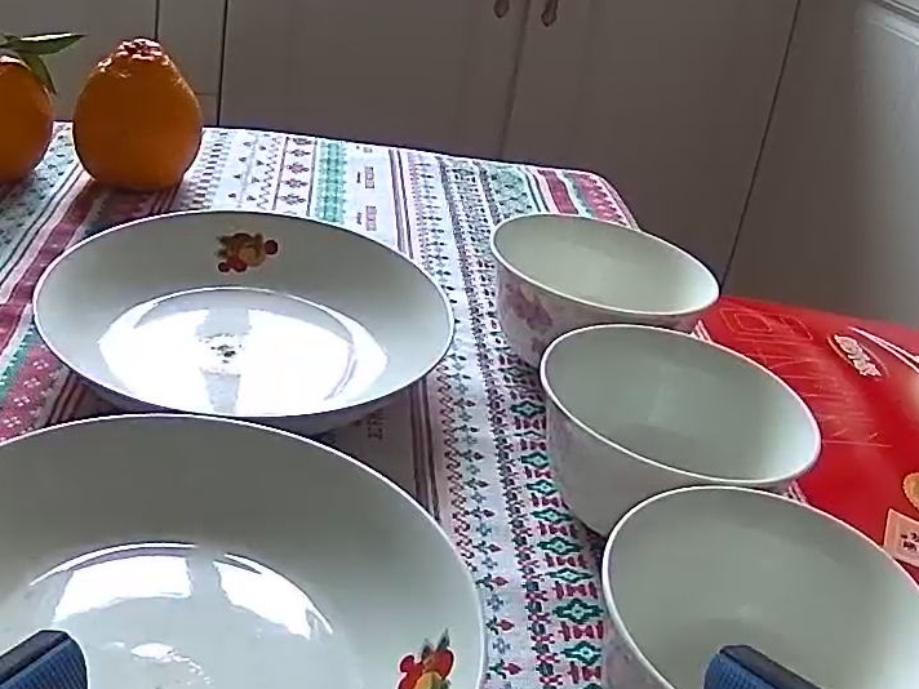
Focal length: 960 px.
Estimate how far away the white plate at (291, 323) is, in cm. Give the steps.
Physical size ≈ 17.9 cm
Edge pixels: (37, 289), (449, 343)
Size in the image = √((449 − 37)² + (343 − 289)²) = 416 px
Distance from the camera = focal length × physical size / size in the image = 960 × 17.9 / 416 = 41.3 cm
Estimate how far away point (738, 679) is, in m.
0.12
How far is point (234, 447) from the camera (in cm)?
32.1
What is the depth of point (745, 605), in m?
0.29
